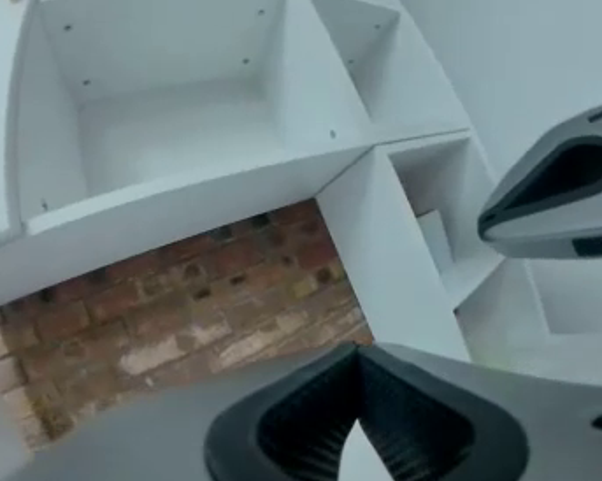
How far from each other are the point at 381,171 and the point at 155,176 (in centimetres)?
39.4

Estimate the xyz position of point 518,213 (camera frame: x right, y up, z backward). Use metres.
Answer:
(0.112, 0.013, -0.107)

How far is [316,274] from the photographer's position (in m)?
0.619

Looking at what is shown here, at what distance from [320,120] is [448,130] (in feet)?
0.806

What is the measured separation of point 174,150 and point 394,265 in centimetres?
44.6

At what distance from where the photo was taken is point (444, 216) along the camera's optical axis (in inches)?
22.83

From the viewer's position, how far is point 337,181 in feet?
1.500

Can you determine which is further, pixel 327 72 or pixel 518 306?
pixel 518 306

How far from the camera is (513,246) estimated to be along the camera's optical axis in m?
0.111

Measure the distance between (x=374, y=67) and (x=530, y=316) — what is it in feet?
2.360

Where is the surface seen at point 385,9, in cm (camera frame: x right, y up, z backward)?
(15.8, 49.2, -42.0)

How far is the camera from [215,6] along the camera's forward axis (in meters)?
0.337

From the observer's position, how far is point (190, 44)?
400 mm

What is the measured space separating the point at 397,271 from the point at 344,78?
309 mm

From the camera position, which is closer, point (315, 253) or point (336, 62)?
point (336, 62)

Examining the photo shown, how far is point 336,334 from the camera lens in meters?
0.608

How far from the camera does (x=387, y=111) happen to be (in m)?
0.606

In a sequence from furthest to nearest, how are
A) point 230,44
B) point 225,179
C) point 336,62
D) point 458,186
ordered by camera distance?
point 458,186 > point 230,44 > point 336,62 > point 225,179

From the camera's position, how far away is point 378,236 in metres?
0.416

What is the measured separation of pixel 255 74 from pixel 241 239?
1.210ft

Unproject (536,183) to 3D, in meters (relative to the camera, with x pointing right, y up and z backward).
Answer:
(0.135, 0.032, -0.113)

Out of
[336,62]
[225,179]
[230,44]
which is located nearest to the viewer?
[225,179]

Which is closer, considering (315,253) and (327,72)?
(327,72)
